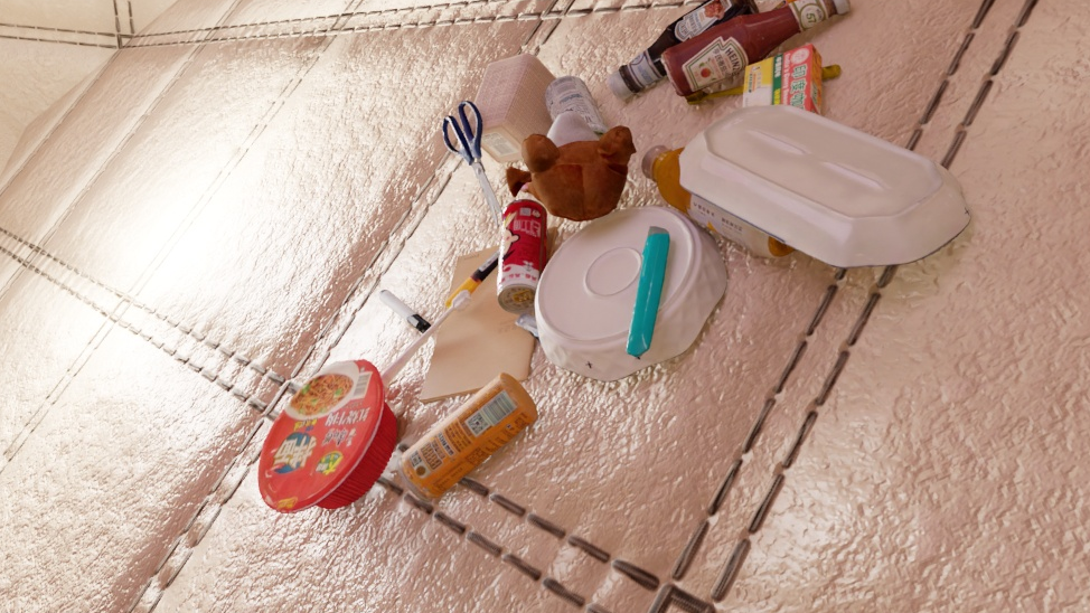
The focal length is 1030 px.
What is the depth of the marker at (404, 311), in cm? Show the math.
Opposite edges: (380, 291), (427, 330)
Physical span across the line of sight ≈ 7.7 cm
Apparent span = √((427 − 380)² + (330 − 291)²) = 61 px
Distance = focal length × physical span ÷ apparent span = 1030 × 7.7 ÷ 61 = 130.0 cm
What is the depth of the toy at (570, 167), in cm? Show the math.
Opposite edges: (507, 167), (619, 200)
Physical span across the line of sight ≈ 12.6 cm
Apparent span = √((619 − 507)² + (200 − 167)²) = 117 px
Distance = focal length × physical span ÷ apparent span = 1030 × 12.6 ÷ 117 = 110.9 cm
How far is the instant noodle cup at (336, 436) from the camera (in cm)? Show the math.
Opposite edges: (378, 369), (273, 510)
Physical span across the line of sight ≈ 19.8 cm
Apparent span = √((378 − 273)² + (510 − 369)²) = 176 px
Distance = focal length × physical span ÷ apparent span = 1030 × 19.8 ÷ 176 = 115.9 cm
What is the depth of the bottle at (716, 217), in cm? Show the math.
Opposite edges: (652, 147), (775, 257)
Physical span across the line of sight ≈ 16.0 cm
Apparent span = √((775 − 652)² + (257 − 147)²) = 165 px
Distance = focal length × physical span ÷ apparent span = 1030 × 16.0 ÷ 165 = 99.9 cm
